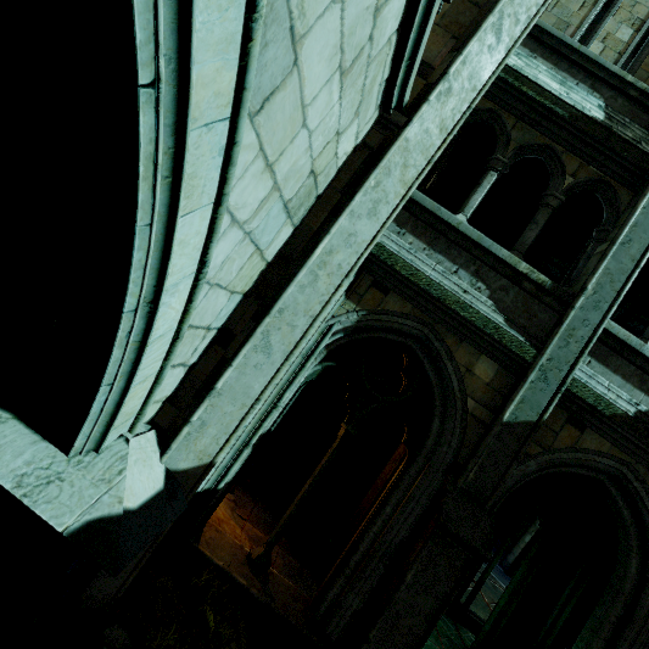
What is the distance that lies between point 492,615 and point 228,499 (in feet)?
18.8

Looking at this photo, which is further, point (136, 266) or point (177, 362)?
point (177, 362)

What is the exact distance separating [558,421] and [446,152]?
22.6ft

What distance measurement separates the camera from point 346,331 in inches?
215

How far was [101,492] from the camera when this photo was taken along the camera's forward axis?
10.1ft

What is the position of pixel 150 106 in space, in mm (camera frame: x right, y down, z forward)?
(-715, -903, 1599)

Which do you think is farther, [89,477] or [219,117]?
[89,477]

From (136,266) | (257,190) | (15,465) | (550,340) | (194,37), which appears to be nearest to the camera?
(194,37)

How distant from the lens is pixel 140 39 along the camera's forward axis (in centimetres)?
138

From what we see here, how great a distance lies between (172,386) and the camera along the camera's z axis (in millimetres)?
3833

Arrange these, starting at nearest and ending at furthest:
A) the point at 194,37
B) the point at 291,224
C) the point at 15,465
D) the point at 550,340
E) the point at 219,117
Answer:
the point at 194,37
the point at 219,117
the point at 15,465
the point at 291,224
the point at 550,340

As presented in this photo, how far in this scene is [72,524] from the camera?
2866 millimetres

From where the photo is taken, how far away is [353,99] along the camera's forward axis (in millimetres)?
3140

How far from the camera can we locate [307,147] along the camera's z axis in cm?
300

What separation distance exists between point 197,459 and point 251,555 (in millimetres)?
2354

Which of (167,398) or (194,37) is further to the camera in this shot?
(167,398)

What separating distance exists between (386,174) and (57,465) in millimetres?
3828

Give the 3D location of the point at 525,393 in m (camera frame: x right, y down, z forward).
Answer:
(2.60, 0.88, 4.96)

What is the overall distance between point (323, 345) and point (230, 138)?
3703 millimetres

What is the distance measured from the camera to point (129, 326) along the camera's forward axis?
2.60m

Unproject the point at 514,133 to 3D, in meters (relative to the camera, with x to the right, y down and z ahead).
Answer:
(2.86, -2.88, 5.58)

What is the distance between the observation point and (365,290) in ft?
17.8

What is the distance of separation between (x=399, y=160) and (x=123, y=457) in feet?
12.4
